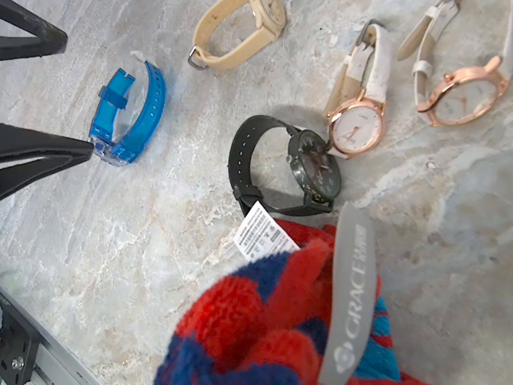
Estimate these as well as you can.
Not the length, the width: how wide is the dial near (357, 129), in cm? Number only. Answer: 2.7
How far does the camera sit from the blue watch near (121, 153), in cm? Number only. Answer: 32.8
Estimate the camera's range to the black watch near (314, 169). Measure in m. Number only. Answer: 0.216
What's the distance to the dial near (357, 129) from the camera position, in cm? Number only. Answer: 21.1
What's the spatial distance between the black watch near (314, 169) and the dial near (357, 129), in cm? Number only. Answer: 3.0
